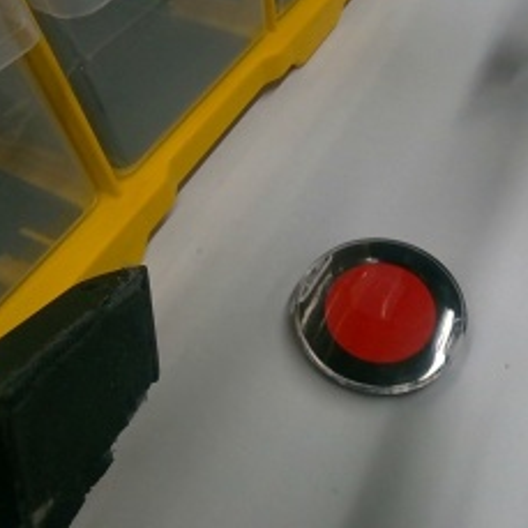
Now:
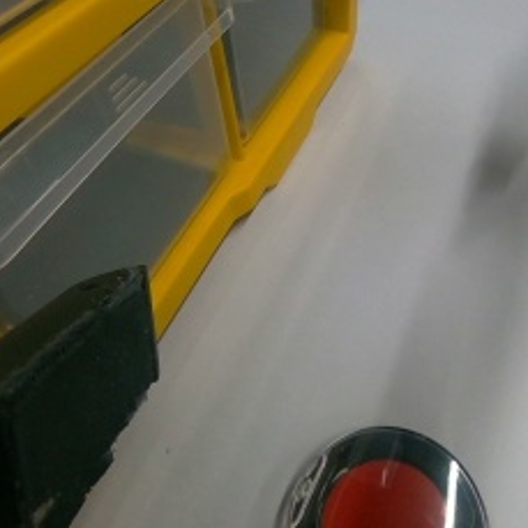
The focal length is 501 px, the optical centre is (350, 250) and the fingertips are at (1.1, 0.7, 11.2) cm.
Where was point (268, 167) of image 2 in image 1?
[297, 40]
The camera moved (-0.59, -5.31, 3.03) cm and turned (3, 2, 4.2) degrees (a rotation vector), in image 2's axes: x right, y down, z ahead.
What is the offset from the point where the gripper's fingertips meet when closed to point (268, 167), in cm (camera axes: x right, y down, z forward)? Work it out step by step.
In image 1: (297, 40)
Lens distortion: small
With the camera's turn undone = (297, 40) rotated by (-3, -2, -4.2) degrees = (266, 74)
Parallax in y = 74 - 167 = -93 px
Pixels from centre = 74 - 250 = -176 px
Depth = (focal length * move down - pixels from centre * move ahead) / parallax = (501 * (-5.31) - (-176) * 3.03) / (-93) = (-2660.31 - (-533.28)) / (-93) = -2127.03 / (-93) = 22.9 cm
Right of the camera = (x - centre x) * depth / focal length = (268 - 350) * 22.9 / 501 = -3.7 cm
Down from the camera = (y - centre y) * depth / focal length = (167 - 250) * 22.9 / 501 = -3.8 cm
From the fingertips = (right, down, depth) - fingertips = (-3.7, -3.8, 22.9) - (1.1, 0.7, 11.2) = (-4.8, -4.5, 11.7) cm
Between the fingers? no
